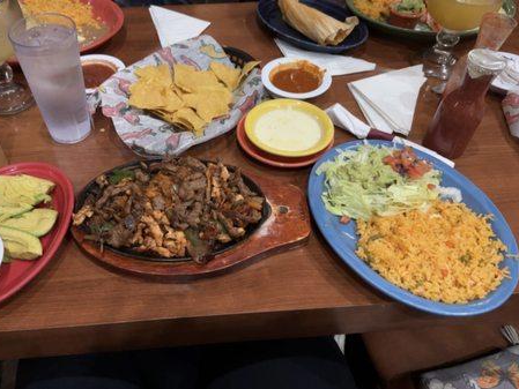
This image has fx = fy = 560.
Question: Tell which of the clear glass of water @ column 53, row 73 and the sizzling fajita skillet @ column 222, row 256 is physically bigger. Use a full sentence.
Answer: Size-wise, of the sizzling fajita skillet @ column 222, row 256 and the clear glass of water @ column 53, row 73, the bigger one is the sizzling fajita skillet.

Question: Is the clear glass of water @ column 53, row 73 more than 0.04 m wide, edge to edge? True or false?
Answer: True.

Question: What distance is the sizzling fajita skillet @ column 222, row 256 from the camera at in metres? Use a full sentence.
Answer: Measured from the camera, the sizzling fajita skillet @ column 222, row 256 is 0.686 m away.

Question: When you look at this picture and think about how far things are from the camera, which would you say is nearer, the clear glass of water @ column 53, row 73 or the blue oval plate @ column 375, row 279? Use a full sentence.
Answer: When the clear glass of water @ column 53, row 73 and the blue oval plate @ column 375, row 279 are compared by distance to the camera, the closer is the blue oval plate.

